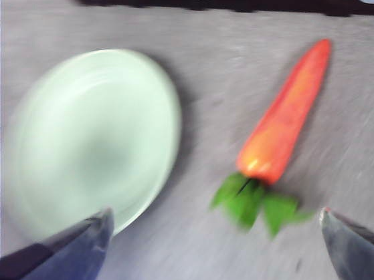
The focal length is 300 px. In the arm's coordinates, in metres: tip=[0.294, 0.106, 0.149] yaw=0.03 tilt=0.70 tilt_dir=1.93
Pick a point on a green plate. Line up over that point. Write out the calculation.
Green plate: pixel (90, 139)
Spot straight below the gripper: (260, 231)
Gap right in the picture: about -0.187 m
Gap up in the picture: about 0.102 m
Picture right, in the arm's axes = (cos(yaw), sin(yaw)) = (cos(0.03), sin(0.03)) = (1.000, 0.030)
Picture up, in the arm's axes = (-sin(yaw), cos(yaw)) = (-0.030, 1.000)
Move = gap right * picture right + gap up * picture up = -0.187 * (1.000, 0.030) + 0.102 * (-0.030, 1.000) = (-0.190, 0.096) m
Goal = tip + move = (0.294, 0.106) + (-0.190, 0.096) = (0.104, 0.202) m
Length of the move = sqrt((-0.190)^2 + 0.096^2) = 0.213 m
Lined up before moving (within 0.02 m)? 0.213 >= 0.02, so no
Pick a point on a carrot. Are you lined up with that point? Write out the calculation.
Carrot: pixel (287, 115)
Spot straight below the gripper: (260, 231)
Gap right in the picture: about 0.030 m
Gap up in the picture: about 0.092 m
Picture right, in the arm's axes = (cos(yaw), sin(yaw)) = (cos(0.03), sin(0.03)) = (1.000, 0.030)
Picture up, in the arm's axes = (-sin(yaw), cos(yaw)) = (-0.030, 1.000)
Move = gap right * picture right + gap up * picture up = 0.030 * (1.000, 0.030) + 0.092 * (-0.030, 1.000) = (0.027, 0.093) m
Goal = tip + move = (0.294, 0.106) + (0.027, 0.093) = (0.321, 0.199) m
Length of the move = sqrt(0.027^2 + 0.093^2) = 0.097 m
Lined up (within 0.02 m)? 0.097 >= 0.02, so no
